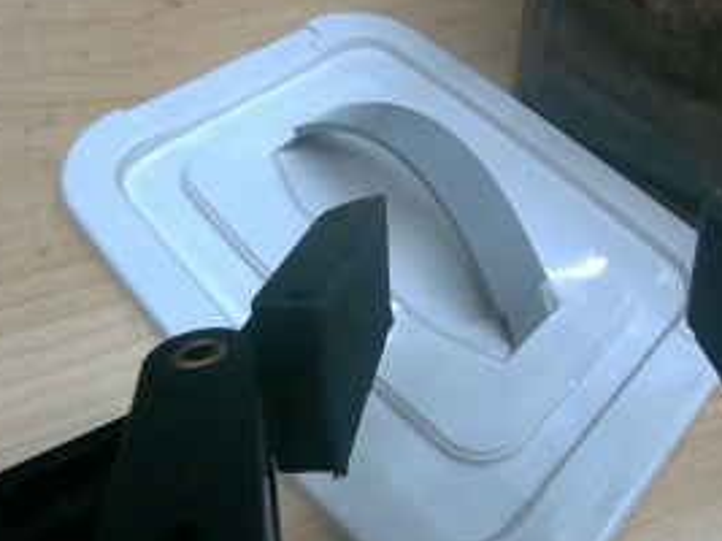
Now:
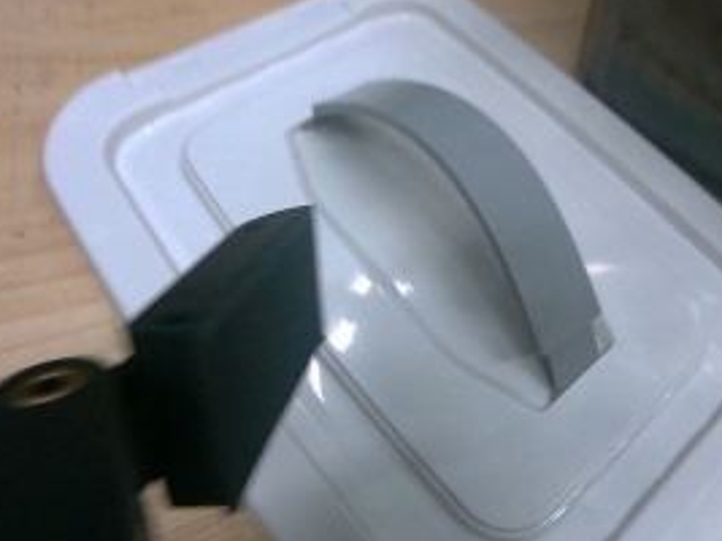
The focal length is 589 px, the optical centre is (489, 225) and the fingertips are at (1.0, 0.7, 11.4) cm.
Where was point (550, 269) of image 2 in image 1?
[503, 246]
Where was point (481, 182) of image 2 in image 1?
[442, 175]
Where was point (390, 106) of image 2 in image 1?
[364, 123]
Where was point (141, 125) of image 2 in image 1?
[144, 154]
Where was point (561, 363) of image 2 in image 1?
[516, 321]
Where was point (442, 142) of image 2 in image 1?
[408, 146]
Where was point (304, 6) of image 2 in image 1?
[276, 47]
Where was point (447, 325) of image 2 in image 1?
[421, 300]
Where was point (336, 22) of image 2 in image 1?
[307, 59]
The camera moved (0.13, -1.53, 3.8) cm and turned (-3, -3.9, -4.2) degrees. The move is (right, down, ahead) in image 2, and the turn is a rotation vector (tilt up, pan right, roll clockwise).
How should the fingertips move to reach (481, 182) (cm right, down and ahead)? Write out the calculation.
Same point in image 1: (442, 175)
Lens distortion: small
With the camera's turn undone = (442, 175) rotated by (3, 3.9, 4.2) degrees = (487, 142)
Disparity in y = 142 − 182 = -40 px
Pixels from centre = 142 − 225 = -83 px
Depth = (focal length × move down − pixels from centre × move ahead) / disparity = (589 × (-1.53) − (-83) × 3.8) / (-40) = (-901.17 − (-315.4)) / (-40) = -585.77 / (-40) = 14.6 cm
Right of the camera = (x − centre x) × depth / focal length = (481 − 489) × 14.6 / 589 = -0.2 cm
Down from the camera = (y − centre y) × depth / focal length = (182 − 225) × 14.6 / 589 = -1.1 cm
Offset = (right, down, depth) − fingertips = (-0.2, -1.1, 14.6) − (1.0, 0.7, 11.4) = (-1.2, -1.8, 3.2) cm
Between the fingers? no
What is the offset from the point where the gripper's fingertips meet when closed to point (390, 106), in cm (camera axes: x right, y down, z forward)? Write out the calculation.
Same point in image 1: (364, 123)
Lens distortion: small
With the camera's turn undone = (364, 123) rotated by (3, 3.9, 4.2) degrees = (413, 85)
Disparity in x = 413 − 390 = 23 px
Pixels from centre = 413 − 489 = -76 px
Depth = (focal length × move right − pixels from centre × move ahead) / disparity = (589 × 0.13 − (-76) × 3.8) / 23 = (76.57 − (-288.8)) / 23 = 365.37 / 23 = 15.9 cm
Right of the camera = (x − centre x) × depth / focal length = (390 − 489) × 15.9 / 589 = -2.7 cm
Down from the camera = (y − centre y) × depth / focal length = (106 − 225) × 15.9 / 589 = -3.2 cm
Offset = (right, down, depth) − fingertips = (-2.7, -3.2, 15.9) − (1.0, 0.7, 11.4) = (-3.7, -3.9, 4.5) cm
Between the fingers? no
